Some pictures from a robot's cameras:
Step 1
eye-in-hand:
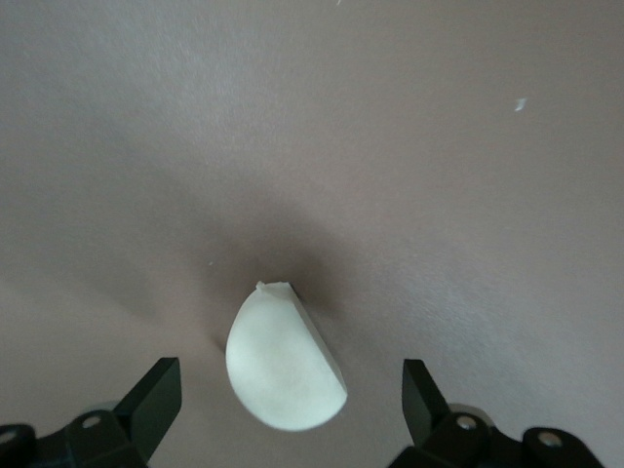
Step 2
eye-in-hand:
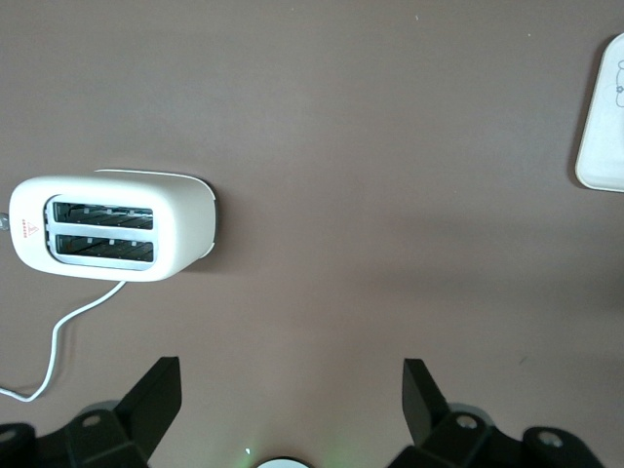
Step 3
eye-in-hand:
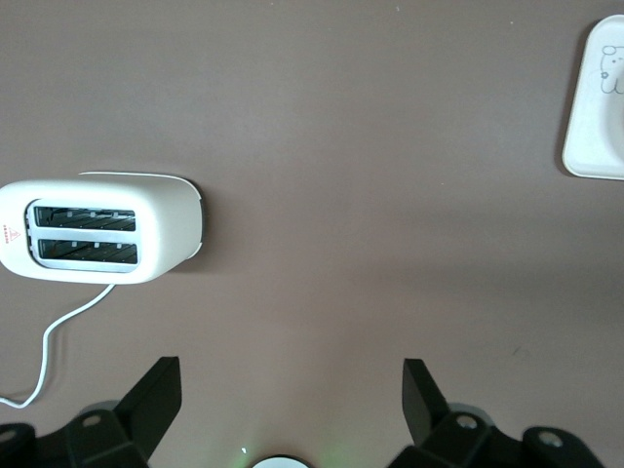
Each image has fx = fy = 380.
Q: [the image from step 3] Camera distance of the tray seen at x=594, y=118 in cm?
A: Approximately 55.5 cm.
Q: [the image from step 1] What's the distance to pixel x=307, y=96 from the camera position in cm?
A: Approximately 17.6 cm.
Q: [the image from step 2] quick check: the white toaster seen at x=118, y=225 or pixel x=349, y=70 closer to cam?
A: The white toaster seen at x=118, y=225.
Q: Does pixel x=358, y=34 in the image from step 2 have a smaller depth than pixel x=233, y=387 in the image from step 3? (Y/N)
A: Y.
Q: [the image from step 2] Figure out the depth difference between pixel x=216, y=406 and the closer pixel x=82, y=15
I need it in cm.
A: Approximately 11.5 cm.
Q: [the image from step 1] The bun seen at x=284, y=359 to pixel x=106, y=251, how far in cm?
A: Approximately 9.9 cm.
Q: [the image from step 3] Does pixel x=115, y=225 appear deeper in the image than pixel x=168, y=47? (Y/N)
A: N.
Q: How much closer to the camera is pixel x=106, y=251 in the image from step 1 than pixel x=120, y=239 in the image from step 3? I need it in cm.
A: 30.0 cm.
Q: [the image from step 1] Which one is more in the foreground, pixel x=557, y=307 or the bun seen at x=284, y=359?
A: The bun seen at x=284, y=359.
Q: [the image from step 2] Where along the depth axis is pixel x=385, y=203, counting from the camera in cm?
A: Approximately 60.4 cm.
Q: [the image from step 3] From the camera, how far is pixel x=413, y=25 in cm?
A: Approximately 54.7 cm.
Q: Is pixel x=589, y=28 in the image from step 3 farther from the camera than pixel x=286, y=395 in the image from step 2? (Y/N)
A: N.
